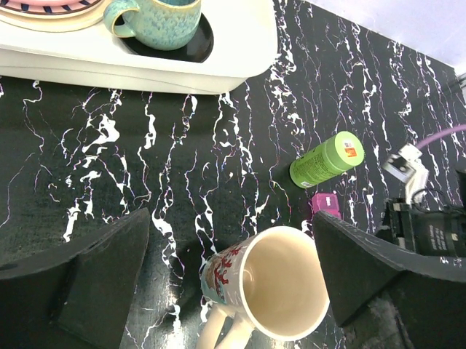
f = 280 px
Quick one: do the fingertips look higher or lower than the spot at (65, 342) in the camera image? higher
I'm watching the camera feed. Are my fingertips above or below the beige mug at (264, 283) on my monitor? above
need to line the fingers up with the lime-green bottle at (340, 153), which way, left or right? right
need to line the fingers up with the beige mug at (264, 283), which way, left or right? right
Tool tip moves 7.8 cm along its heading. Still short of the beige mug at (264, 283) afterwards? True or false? false
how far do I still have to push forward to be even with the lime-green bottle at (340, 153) 17.6 cm
